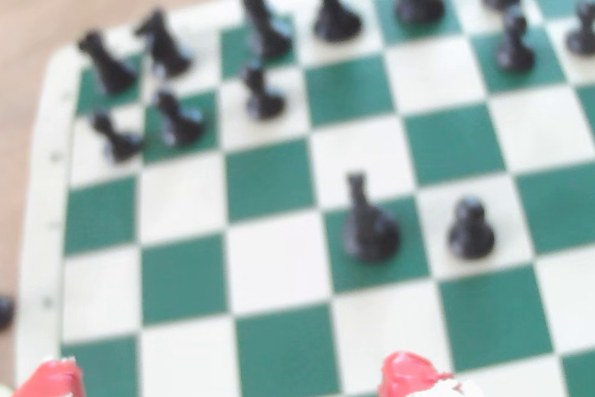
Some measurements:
Operator: What's the real length of the black pawn near <470, 228>, longest dimension?
Robot: Around 2.1cm, longest side.
Operator: camera to the black pawn near <470, 228> distance pls
Robot: Estimated at 23.7cm.
Operator: Distance, the black pawn near <470, 228> to the knight near <368, 224>?
Robot: It comes to 3.4cm.
Operator: How far back from the lens is the knight near <368, 224>?
Robot: About 24.2cm from the camera.
